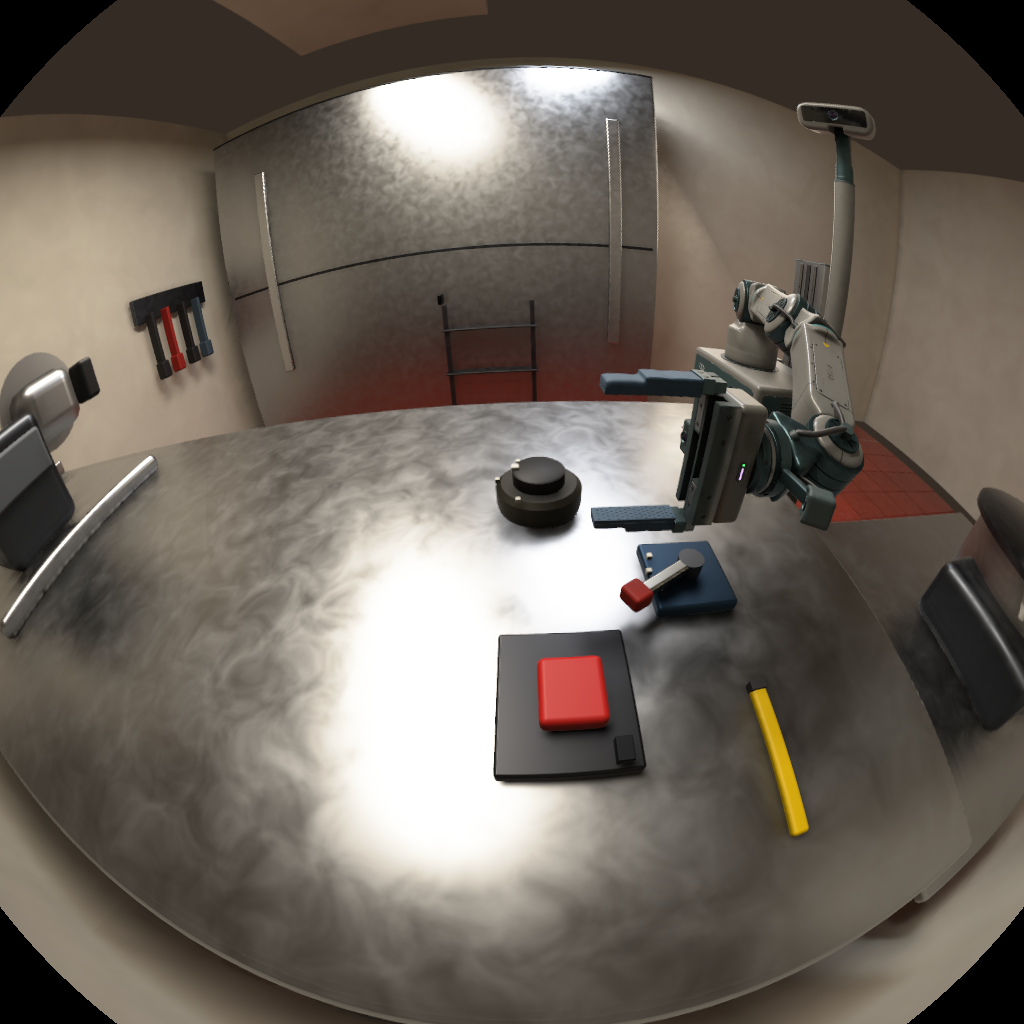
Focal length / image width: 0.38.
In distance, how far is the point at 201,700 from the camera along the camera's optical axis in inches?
10.59

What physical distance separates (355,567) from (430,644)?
0.148 m

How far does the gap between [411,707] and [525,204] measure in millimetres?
2561

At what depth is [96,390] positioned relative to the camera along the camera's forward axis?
0.447 meters

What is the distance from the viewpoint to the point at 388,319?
7.522 ft

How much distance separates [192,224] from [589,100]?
2.922m

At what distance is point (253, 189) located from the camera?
159.8 centimetres

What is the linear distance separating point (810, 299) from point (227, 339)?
3700mm

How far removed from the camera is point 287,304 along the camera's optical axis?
85.23 inches

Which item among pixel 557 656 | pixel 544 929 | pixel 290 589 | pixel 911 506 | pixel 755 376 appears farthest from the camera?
pixel 911 506

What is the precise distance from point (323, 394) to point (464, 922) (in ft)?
9.968

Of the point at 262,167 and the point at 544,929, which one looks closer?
the point at 544,929

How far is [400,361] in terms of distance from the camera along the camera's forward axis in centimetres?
247.6

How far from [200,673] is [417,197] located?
2.602 metres

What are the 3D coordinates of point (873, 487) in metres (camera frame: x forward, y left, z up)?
(2.049, -2.737, 0.186)

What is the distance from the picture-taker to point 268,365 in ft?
7.966

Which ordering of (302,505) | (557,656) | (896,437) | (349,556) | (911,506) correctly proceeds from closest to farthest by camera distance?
(557,656) < (349,556) < (302,505) < (911,506) < (896,437)

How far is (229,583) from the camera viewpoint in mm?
402

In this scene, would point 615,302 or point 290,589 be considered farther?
point 615,302

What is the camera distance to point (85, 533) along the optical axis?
0.467 metres

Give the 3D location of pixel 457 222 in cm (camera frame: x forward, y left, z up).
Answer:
(191.8, 33.4, 177.6)

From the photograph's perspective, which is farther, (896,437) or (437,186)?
(896,437)

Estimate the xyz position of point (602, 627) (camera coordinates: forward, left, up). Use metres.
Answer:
(0.347, -0.085, -0.108)
